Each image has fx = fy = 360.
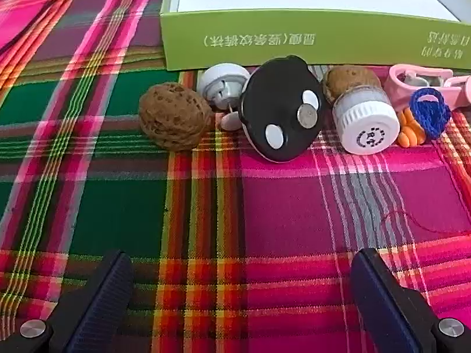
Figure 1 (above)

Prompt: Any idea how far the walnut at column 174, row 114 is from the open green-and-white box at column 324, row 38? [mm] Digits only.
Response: 97

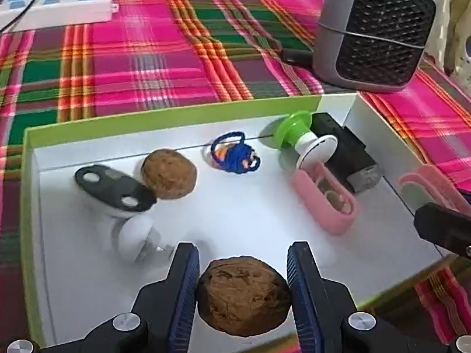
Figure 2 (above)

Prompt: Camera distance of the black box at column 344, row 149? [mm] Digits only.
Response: 240

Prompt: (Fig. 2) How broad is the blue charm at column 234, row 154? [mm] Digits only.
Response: 26

